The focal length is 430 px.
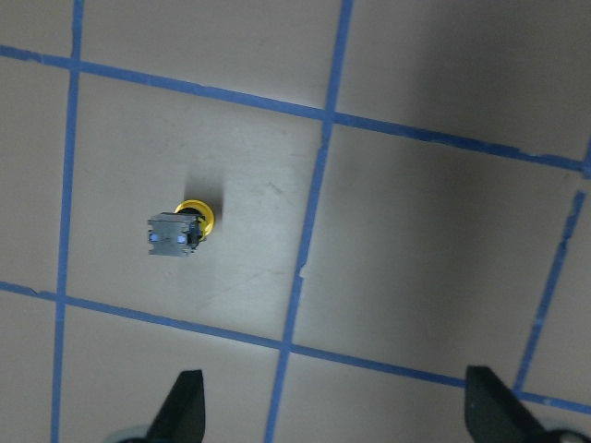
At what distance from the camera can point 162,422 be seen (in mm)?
111

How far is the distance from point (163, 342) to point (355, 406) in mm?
225

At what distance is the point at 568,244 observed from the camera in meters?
0.423

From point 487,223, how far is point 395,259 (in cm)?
9.5

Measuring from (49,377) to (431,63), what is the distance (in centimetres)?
53.7

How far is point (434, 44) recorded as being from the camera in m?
0.385

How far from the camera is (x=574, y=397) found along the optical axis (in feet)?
1.522

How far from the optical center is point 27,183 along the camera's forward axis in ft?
1.446

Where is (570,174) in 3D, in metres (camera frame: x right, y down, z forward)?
(0.252, -0.043, 0.406)

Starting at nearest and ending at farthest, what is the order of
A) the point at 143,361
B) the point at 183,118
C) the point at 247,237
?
the point at 183,118, the point at 247,237, the point at 143,361

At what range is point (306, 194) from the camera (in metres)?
0.427

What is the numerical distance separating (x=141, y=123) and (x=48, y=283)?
0.686 feet

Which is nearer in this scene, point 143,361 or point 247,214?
point 247,214

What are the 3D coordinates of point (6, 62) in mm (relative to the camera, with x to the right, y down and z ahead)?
(-283, -152, 410)

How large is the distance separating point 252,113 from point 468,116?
0.201 meters

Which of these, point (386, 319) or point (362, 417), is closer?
point (386, 319)

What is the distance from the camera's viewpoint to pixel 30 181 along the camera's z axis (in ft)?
1.444

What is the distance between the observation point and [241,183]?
0.428m

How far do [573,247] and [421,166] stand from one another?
0.172 metres

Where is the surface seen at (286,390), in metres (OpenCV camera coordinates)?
(-0.019, 0.191, 0.483)

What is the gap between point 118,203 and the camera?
441 mm

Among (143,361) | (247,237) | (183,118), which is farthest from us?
(143,361)
